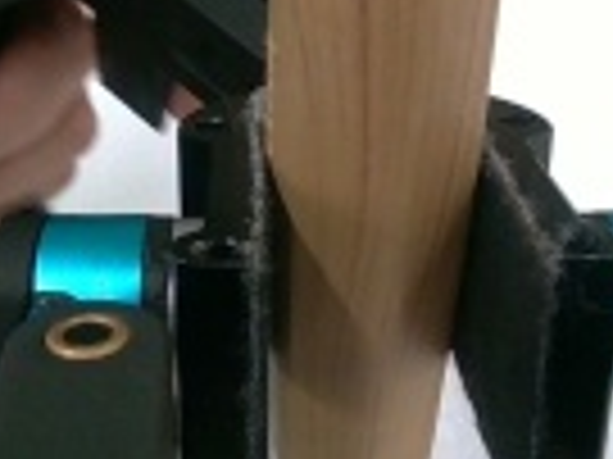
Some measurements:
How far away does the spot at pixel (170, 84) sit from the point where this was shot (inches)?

approx. 6.8 in

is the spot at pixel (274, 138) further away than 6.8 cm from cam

yes

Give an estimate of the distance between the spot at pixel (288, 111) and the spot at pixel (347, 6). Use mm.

approx. 12 mm

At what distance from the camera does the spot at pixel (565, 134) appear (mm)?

approx. 338 mm

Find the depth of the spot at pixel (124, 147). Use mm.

approx. 388 mm

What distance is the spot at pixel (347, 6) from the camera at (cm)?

approx. 7.8 cm

